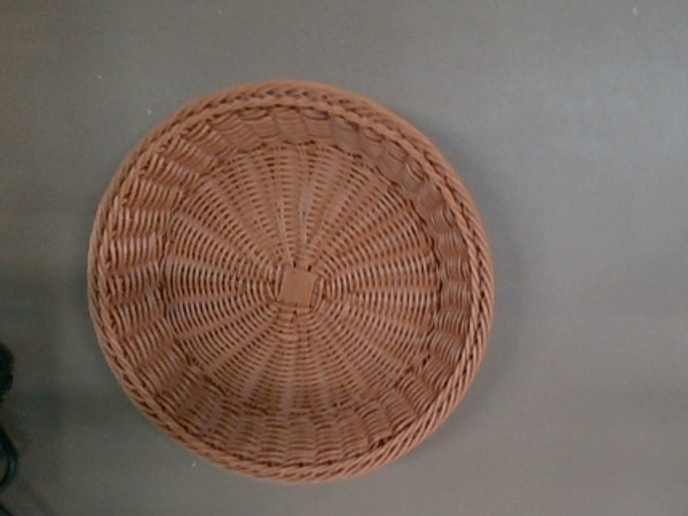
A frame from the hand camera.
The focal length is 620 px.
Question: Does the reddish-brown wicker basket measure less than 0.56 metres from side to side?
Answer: yes

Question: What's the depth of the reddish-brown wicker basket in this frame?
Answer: 0.487 metres

